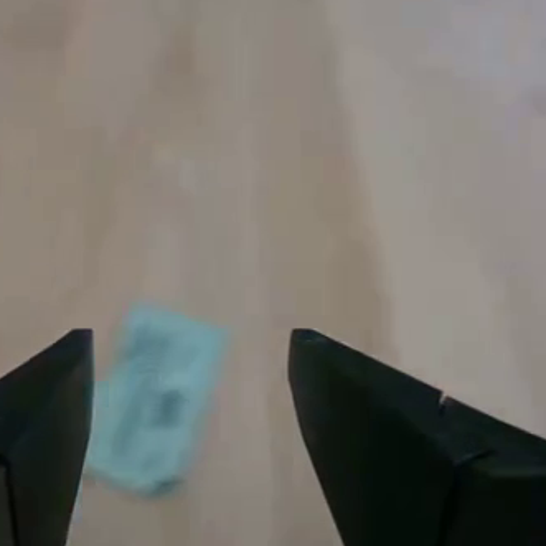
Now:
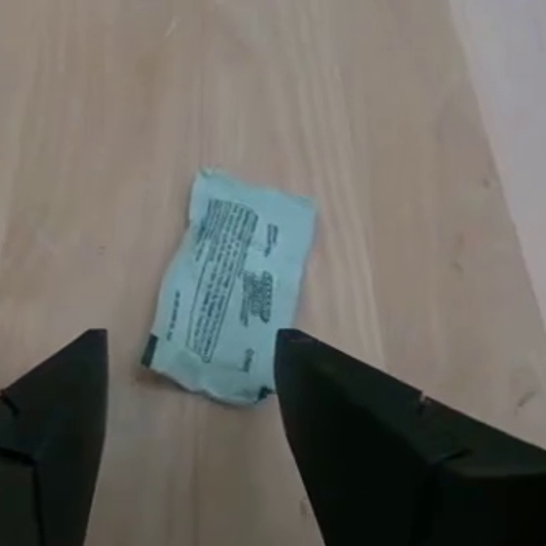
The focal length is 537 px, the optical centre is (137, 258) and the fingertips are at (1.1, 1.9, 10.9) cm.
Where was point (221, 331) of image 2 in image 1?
[137, 436]
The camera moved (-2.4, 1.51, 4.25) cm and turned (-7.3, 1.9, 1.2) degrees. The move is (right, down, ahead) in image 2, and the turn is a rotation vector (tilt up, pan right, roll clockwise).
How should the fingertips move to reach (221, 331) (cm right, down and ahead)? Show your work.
Match in image 1: (137, 436)
Lens distortion: small
With the camera's turn undone = (137, 436) rotated by (7.3, -1.9, -1.2) degrees = (122, 363)
Disparity in x = 122 − 221 = -99 px
Pixels from centre = 122 − 137 = -15 px
Depth = (focal length × move right − pixels from centre × move ahead) / disparity = (537 × (-2.4) − (-15) × 4.25) / (-99) = (-1288.8 − (-63.75)) / (-99) = -1225.05 / (-99) = 12.4 cm
Right of the camera = (x − centre x) × depth / focal length = (221 − 137) × 12.4 / 537 = 1.9 cm
Down from the camera = (y − centre y) × depth / focal length = (331 − 258) × 12.4 / 537 = 1.7 cm
From the fingertips = (right, down, depth) − fingertips = (1.9, 1.7, 12.4) − (1.1, 1.9, 10.9) = (0.8, -0.2, 1.5) cm
Between the fingers? maybe
